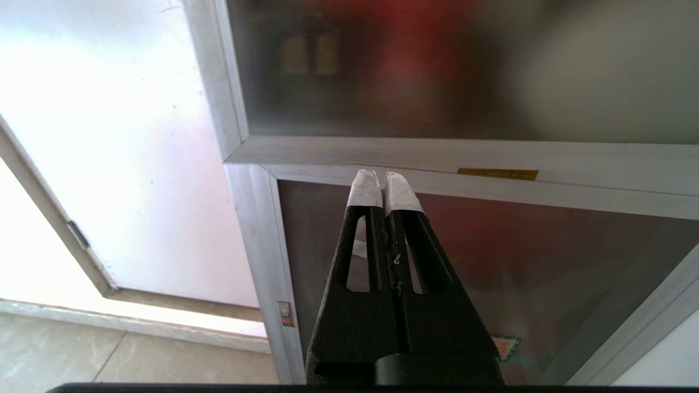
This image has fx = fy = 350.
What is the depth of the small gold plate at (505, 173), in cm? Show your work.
Actual span ~ 8.9 cm
Opposite edges: (456, 172), (537, 175)
Span in the image = sqrt((537 - 456)**2 + (175 - 172)**2) = 81 px
Distance from the camera = focal length * actual span / span in the image = 350 * 8.9 / 81 = 38.5 cm
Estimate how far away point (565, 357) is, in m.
0.62
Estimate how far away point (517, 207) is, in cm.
43.5
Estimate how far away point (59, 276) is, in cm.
108.3
